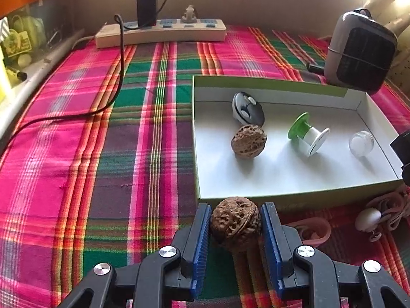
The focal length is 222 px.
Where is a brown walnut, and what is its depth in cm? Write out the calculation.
Pixel: (235, 224)
Edge pixels: (211, 216), (260, 232)
Span in the image = √((260 - 211)² + (232 - 216)²) = 52 px
Actual span ≈ 2.6 cm
Distance from the camera = focal length × actual span / span in the image = 222 × 2.6 / 52 = 11.1 cm
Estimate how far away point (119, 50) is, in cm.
32.7
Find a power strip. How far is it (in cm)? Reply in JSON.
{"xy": [163, 30], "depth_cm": 34.2}
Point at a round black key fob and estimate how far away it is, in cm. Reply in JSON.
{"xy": [247, 109], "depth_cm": 22.1}
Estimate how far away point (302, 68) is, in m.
0.362
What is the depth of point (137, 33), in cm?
33.1
